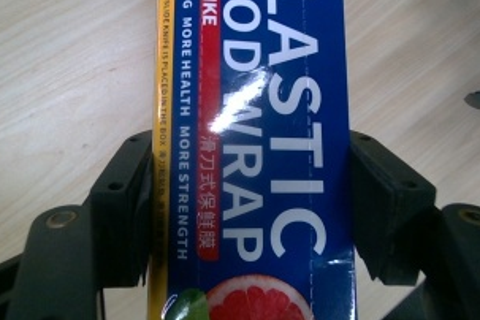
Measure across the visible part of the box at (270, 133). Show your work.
Real size ≈ 4.8 cm
Edges: (173, 133), (349, 133)
Apparent size = 349 - 173 = 176 px
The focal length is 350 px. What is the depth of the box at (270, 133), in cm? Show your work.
Depth = focal length × real size / apparent size = 350 × 4.8 / 176 = 9.5 cm
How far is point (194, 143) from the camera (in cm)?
8.9
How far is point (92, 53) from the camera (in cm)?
21.5
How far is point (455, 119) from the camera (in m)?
0.279
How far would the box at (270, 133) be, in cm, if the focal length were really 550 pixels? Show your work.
Depth = focal length × real size / apparent size = 550 × 4.8 / 176 = 15.0 cm
